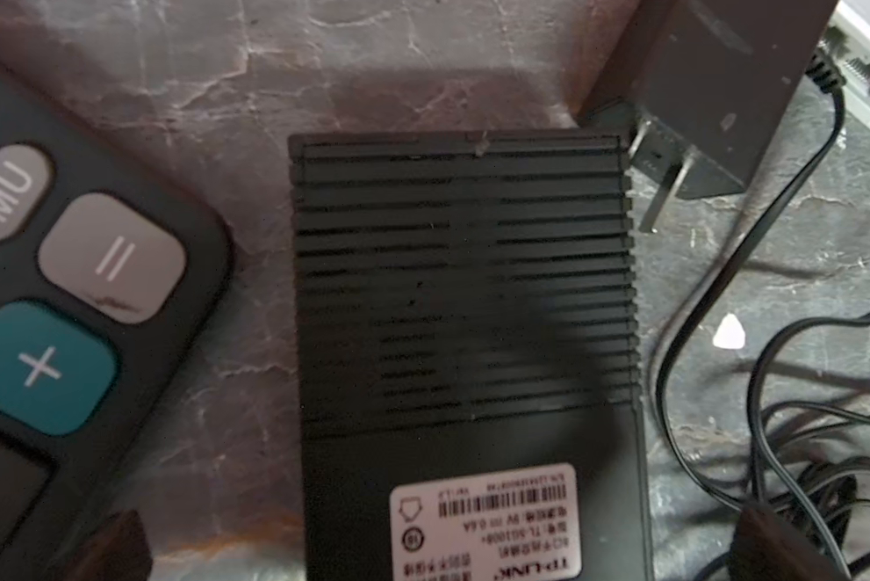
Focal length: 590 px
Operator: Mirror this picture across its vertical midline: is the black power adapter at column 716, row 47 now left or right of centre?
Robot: left
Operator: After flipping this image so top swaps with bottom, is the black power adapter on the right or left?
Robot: right
